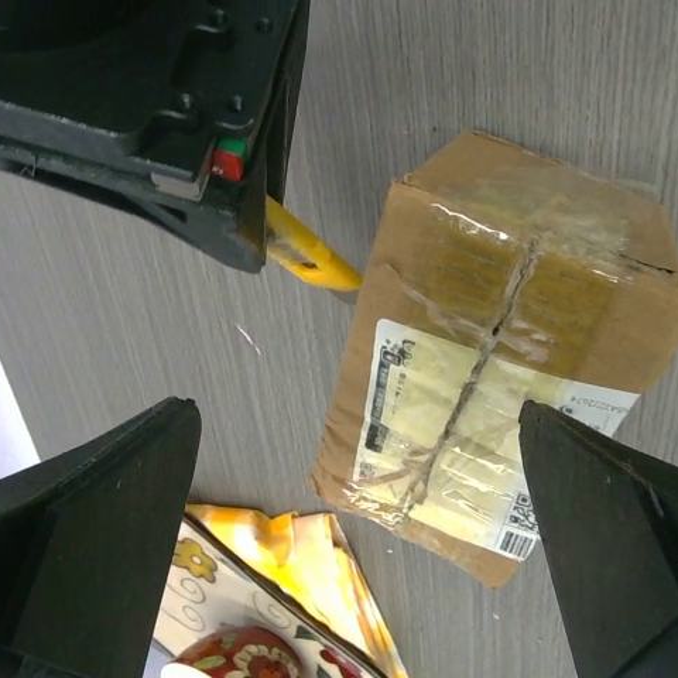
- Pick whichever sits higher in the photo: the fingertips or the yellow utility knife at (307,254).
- In the photo, the yellow utility knife at (307,254) appears higher than the fingertips.
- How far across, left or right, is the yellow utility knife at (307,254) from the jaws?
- With respect to the gripper tips, the lateral displacement of the yellow utility knife at (307,254) is 1.9 cm to the left.
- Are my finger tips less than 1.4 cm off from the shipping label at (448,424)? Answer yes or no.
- no
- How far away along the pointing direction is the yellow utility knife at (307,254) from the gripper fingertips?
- Ignoring sideways offset, the yellow utility knife at (307,254) is ahead of the fingertips along the gripper's axis by 6.6 cm.
